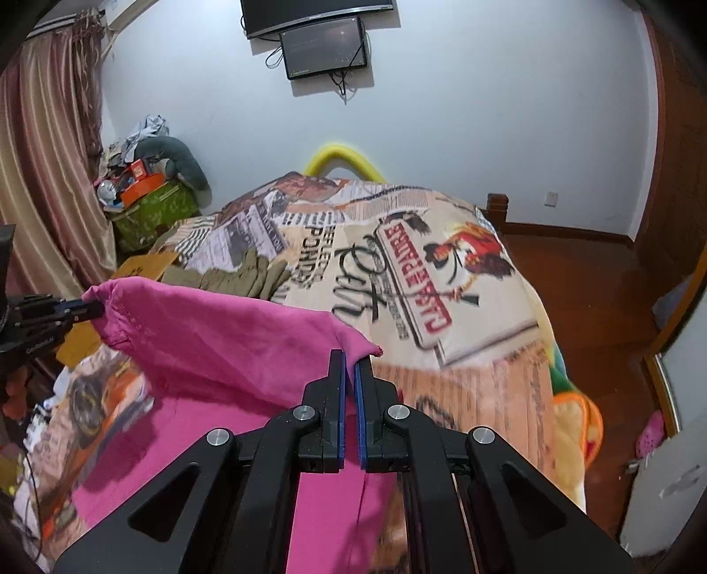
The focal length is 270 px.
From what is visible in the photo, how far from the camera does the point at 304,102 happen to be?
44.91 inches

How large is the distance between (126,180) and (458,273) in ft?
6.203

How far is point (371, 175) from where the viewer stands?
4.407ft

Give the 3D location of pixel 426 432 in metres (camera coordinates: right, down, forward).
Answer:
(0.023, 0.040, 0.068)

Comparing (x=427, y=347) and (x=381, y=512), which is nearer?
(x=381, y=512)

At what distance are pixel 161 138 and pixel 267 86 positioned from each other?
2.358 ft

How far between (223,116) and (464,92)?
130.5 cm

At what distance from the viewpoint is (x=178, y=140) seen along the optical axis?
1.230 metres

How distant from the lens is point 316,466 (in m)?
0.065

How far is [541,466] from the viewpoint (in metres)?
0.180

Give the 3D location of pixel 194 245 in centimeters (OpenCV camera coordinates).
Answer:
(-56.7, -17.9, 90.0)

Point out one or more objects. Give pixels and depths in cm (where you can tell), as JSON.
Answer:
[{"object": "dark screen", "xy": [324, 47]}, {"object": "striped curtain", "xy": [49, 176]}, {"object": "bed", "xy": [464, 282], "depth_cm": 37.7}, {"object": "cluttered green box", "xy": [150, 211], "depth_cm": 120.3}]

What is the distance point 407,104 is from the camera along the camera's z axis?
42.45 inches

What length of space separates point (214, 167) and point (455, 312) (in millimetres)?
1664

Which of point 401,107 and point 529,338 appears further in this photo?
point 401,107

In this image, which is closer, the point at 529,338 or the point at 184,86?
the point at 529,338

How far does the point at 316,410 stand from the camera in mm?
78

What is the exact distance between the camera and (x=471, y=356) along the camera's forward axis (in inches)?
11.85
